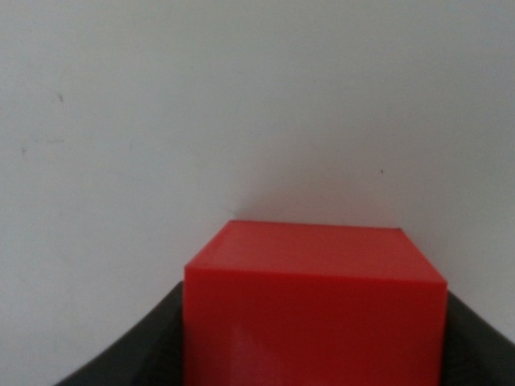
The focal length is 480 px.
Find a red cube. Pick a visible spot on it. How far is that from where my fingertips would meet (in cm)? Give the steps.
Where the fingertips would meet: at (304, 326), depth ~ 11.9 cm
Red cube: at (315, 298), depth ~ 9.3 cm
Ahead = object depth - fingertip depth = 9.3 - 11.9 = -2.6 cm
Right of the fingertips ~ 0.1 cm
Down from the fingertips ~ -1.2 cm
Straight-line distance = sqrt(ahead**2 + right**2 + down**2) = sqrt((-2.6)**2 + 0.1**2 + (-1.2)**2) = 2.9 cm
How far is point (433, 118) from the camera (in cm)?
13.0
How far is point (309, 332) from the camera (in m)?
0.094
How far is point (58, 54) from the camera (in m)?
0.136
